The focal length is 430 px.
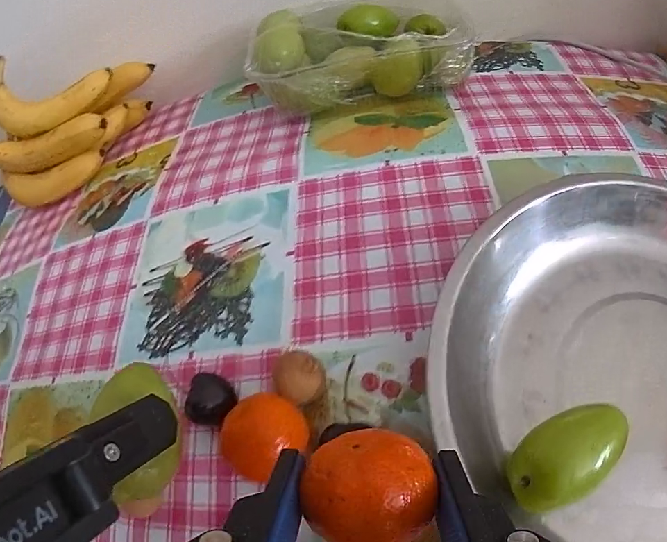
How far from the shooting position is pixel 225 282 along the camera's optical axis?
0.854 feet

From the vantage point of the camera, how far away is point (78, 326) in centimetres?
27.6

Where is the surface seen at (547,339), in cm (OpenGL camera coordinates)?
(10.6, -3.1, -19.0)

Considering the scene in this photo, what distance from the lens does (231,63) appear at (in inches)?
16.58

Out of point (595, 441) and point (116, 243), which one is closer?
point (595, 441)

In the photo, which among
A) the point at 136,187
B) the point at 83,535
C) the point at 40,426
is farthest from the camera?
the point at 136,187

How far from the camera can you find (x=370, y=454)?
100mm

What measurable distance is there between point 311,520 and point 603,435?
11.5 cm

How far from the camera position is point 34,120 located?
354 mm

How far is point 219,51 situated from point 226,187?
0.21m

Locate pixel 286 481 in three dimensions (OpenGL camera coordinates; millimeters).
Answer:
(-12, -52, -97)

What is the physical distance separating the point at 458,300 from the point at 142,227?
0.25 metres

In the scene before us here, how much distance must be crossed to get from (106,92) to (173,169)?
157 mm

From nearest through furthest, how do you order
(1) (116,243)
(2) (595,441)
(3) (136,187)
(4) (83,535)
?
(4) (83,535) < (2) (595,441) < (1) (116,243) < (3) (136,187)

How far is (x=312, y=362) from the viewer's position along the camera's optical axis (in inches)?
7.65

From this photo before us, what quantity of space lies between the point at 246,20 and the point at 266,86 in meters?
0.15

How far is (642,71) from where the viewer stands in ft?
1.04

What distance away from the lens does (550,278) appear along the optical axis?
0.21 metres

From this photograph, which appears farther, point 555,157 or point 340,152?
point 340,152

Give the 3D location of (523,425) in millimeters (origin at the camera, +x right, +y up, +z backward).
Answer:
(86, -67, -169)

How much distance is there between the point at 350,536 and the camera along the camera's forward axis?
0.09 m

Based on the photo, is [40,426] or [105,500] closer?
[105,500]

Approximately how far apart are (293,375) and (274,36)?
275 mm
